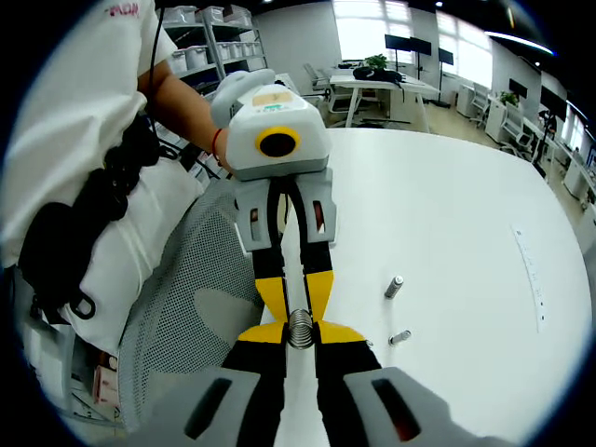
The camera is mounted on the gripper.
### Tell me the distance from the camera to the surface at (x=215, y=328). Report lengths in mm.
The picture puts the surface at (x=215, y=328) at a depth of 268 millimetres.

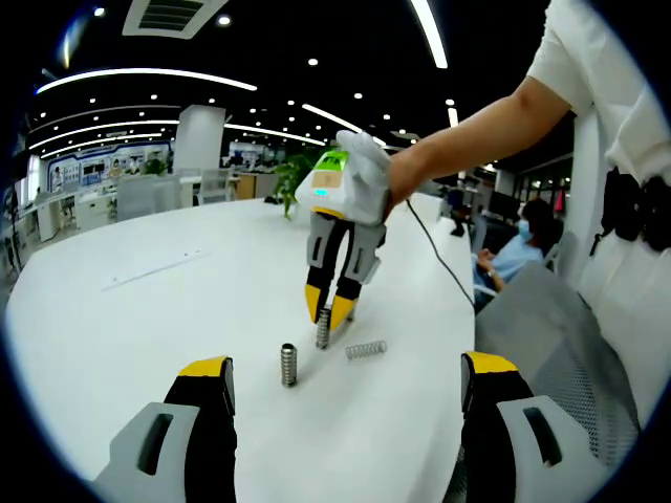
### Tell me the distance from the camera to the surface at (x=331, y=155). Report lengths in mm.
The picture puts the surface at (x=331, y=155) at a depth of 176 millimetres.

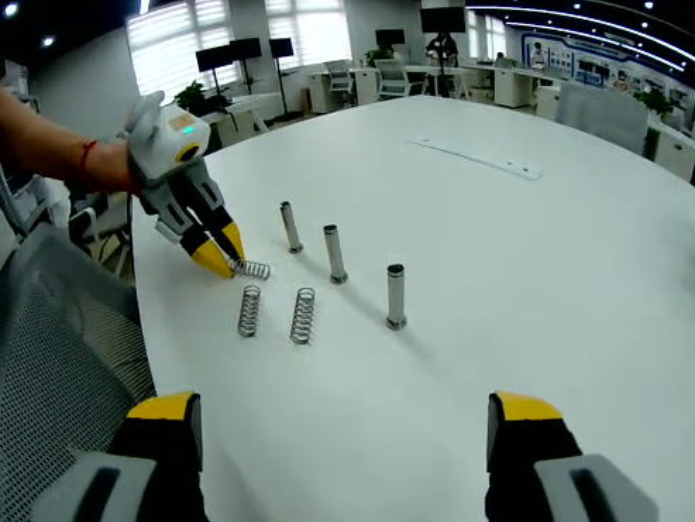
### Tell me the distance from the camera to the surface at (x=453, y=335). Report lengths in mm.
The picture puts the surface at (x=453, y=335) at a depth of 223 millimetres.

